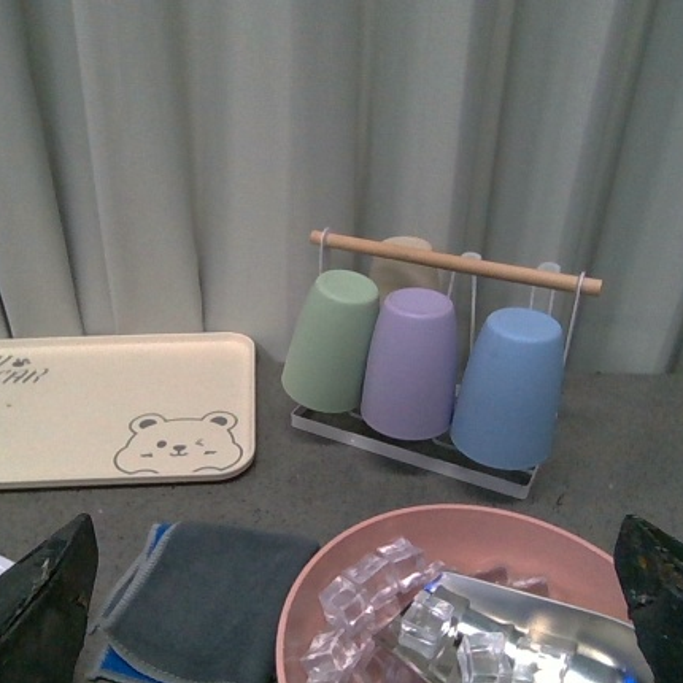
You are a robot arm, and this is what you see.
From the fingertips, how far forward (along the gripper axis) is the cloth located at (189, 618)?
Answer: 208 mm
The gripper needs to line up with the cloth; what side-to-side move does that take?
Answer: 76 mm to the left
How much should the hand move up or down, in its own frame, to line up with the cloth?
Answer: 269 mm down
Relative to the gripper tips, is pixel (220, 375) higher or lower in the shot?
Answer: higher
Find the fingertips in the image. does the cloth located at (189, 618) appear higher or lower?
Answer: lower
